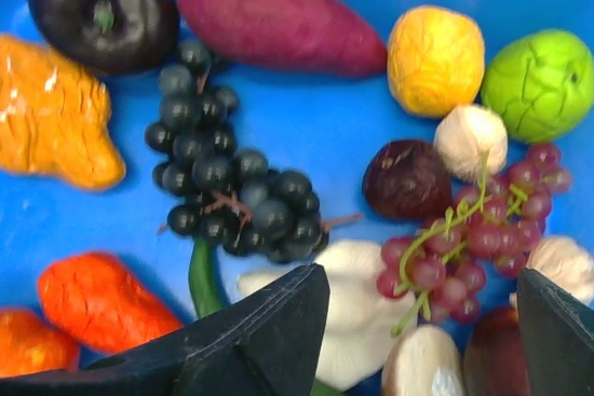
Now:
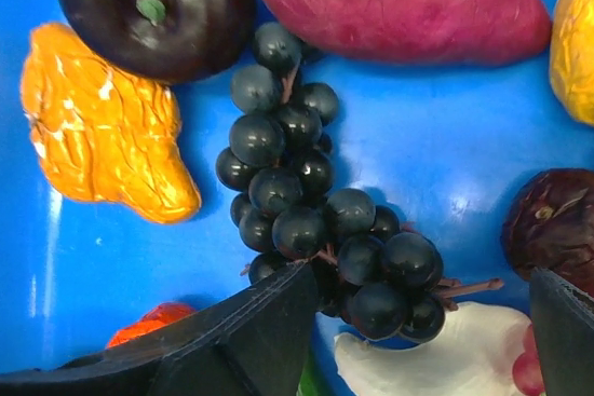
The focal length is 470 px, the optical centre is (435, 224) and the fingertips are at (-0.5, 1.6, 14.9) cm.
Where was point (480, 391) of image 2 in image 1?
[353, 305]
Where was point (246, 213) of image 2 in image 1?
[167, 169]
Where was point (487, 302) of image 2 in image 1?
[355, 238]
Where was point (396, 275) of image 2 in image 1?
[285, 195]
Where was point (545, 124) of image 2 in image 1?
[387, 115]
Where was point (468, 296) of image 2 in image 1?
[339, 227]
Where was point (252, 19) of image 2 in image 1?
[176, 36]
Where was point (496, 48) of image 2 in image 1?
[349, 61]
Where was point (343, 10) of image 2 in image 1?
[244, 27]
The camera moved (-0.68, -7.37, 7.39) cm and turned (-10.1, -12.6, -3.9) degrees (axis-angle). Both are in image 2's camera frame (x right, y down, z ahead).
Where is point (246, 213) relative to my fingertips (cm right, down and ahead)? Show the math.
In image 1: (167, 169)
Lens distortion: small
Corrected for the turn = (167, 169) rotated by (10.1, 12.6, 3.9) degrees = (290, 77)
Parallax in y = 77 - 213 = -136 px
Pixels from centre = 77 - 224 = -147 px
Depth = (focal length * move down - pixels from centre * move ahead) / parallax = (470 * (-7.37) - (-147) * 7.39) / (-136) = (-3463.9 - (-1086.33)) / (-136) = -2377.57 / (-136) = 17.5 cm
Right of the camera = (x - centre x) * depth / focal length = (246 - 435) * 17.5 / 470 = -7.0 cm
Down from the camera = (y - centre y) * depth / focal length = (213 - 224) * 17.5 / 470 = -0.4 cm
From the fingertips = (right, down, depth) - fingertips = (-7.0, -0.4, 17.5) - (-0.5, 1.6, 14.9) = (-6.5, -2.0, 2.6) cm
Would closing now pinch that exact spot? no
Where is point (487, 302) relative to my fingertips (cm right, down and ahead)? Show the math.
In image 1: (355, 238)
Lens distortion: small
Corrected for the turn = (355, 238) rotated by (10.1, 12.6, 3.9) degrees = (461, 153)
Parallax in y = 153 - 302 = -149 px
Pixels from centre = 153 - 224 = -71 px
Depth = (focal length * move down - pixels from centre * move ahead) / parallax = (470 * (-7.37) - (-71) * 7.39) / (-149) = (-3463.9 - (-524.69)) / (-149) = -2939.21 / (-149) = 19.7 cm
Right of the camera = (x - centre x) * depth / focal length = (487 - 435) * 19.7 / 470 = 2.2 cm
Down from the camera = (y - centre y) * depth / focal length = (302 - 224) * 19.7 / 470 = 3.3 cm
From the fingertips = (right, down, depth) - fingertips = (2.2, 3.3, 19.7) - (-0.5, 1.6, 14.9) = (2.7, 1.7, 4.8) cm
Would closing now pinch that exact spot? no
